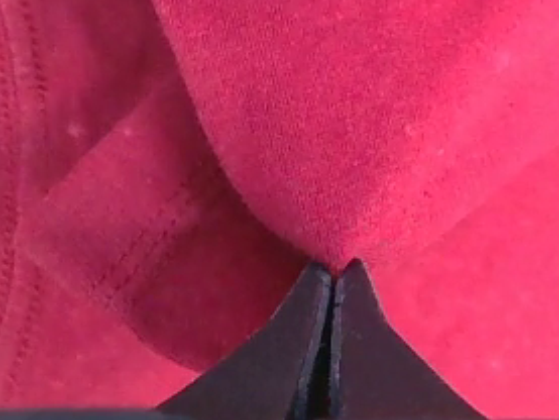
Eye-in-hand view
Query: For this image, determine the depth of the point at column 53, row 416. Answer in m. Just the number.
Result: 0.036
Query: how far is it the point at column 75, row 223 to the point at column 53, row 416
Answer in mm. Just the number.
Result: 148
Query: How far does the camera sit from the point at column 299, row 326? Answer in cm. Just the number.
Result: 10.8
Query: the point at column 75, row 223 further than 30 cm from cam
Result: no
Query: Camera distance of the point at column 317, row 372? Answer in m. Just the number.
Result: 0.100
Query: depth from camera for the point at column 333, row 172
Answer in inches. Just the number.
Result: 6.4
